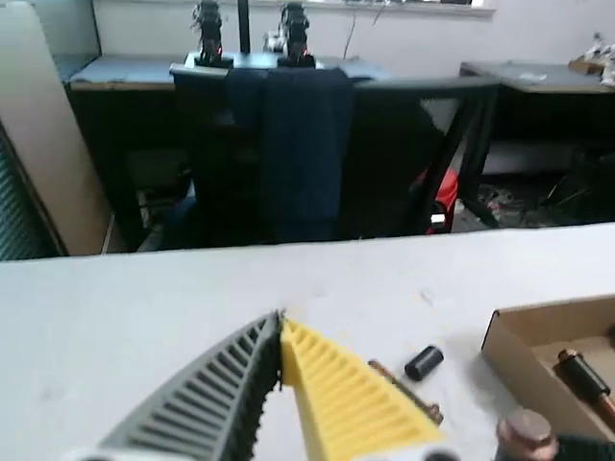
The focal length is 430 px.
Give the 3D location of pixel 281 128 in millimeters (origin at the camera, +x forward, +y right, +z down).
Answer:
(571, -37, -136)

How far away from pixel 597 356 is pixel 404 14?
231.3 cm

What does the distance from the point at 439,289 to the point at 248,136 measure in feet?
1.076

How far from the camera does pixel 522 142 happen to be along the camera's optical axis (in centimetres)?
252.4

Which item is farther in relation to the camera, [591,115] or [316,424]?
[591,115]

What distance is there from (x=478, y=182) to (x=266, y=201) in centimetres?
212.1

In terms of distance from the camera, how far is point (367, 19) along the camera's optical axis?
2.307 meters

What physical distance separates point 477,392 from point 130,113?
6.394 feet

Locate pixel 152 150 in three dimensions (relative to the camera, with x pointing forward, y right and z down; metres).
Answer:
(2.027, -0.732, -0.378)

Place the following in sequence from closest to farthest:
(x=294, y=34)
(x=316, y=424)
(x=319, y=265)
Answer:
1. (x=316, y=424)
2. (x=319, y=265)
3. (x=294, y=34)

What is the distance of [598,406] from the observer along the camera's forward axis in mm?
346

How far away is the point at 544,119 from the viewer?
2451mm

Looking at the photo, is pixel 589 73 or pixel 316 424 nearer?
pixel 316 424

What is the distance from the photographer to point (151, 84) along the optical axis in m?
1.887

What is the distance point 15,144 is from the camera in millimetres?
1190

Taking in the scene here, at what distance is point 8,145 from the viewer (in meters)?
1.161

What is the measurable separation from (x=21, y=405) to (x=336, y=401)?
37.5cm

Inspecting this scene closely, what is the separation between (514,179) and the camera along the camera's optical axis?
2.619 metres

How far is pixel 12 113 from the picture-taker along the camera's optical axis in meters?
1.192

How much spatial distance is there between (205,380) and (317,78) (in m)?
0.514

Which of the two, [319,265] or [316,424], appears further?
[319,265]

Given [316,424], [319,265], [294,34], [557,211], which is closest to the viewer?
[316,424]

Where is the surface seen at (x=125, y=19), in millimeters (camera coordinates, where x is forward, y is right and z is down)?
(2332, -985, -1134)
